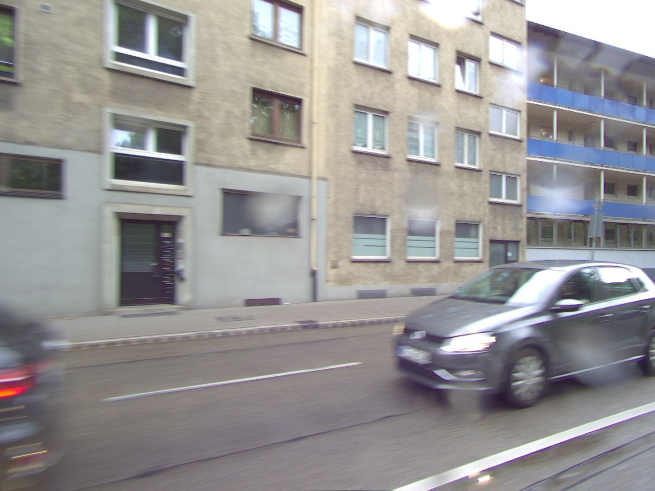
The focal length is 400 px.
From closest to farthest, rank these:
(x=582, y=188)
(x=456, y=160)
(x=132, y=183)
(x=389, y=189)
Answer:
(x=132, y=183) < (x=389, y=189) < (x=456, y=160) < (x=582, y=188)

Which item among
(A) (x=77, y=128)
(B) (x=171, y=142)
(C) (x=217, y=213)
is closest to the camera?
(A) (x=77, y=128)

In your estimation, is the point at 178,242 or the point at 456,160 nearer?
the point at 178,242

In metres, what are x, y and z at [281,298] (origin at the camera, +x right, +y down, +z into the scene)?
(-1.35, 1.51, 12.03)

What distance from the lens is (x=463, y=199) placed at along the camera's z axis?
605 inches

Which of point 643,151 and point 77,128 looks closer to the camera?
point 77,128

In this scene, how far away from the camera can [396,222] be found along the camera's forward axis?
13997mm

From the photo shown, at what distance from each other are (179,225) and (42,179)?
5043mm

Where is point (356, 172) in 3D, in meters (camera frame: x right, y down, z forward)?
(0.98, -2.33, 13.32)

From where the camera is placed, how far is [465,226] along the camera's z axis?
1598 cm

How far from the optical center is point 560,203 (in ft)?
63.9

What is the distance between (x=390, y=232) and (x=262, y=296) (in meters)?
4.94

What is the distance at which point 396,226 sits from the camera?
14.0 meters

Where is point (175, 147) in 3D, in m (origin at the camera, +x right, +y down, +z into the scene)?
(-4.75, -2.96, 13.01)

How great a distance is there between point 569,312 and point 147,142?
10.1 meters

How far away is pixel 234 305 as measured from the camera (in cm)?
1118

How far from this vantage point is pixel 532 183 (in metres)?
20.7

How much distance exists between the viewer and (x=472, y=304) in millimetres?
4548

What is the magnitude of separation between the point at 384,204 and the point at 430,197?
2.09 meters

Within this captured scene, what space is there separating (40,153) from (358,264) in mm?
8751

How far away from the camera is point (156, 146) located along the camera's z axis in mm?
12835

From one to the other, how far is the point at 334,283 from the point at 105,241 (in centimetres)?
636
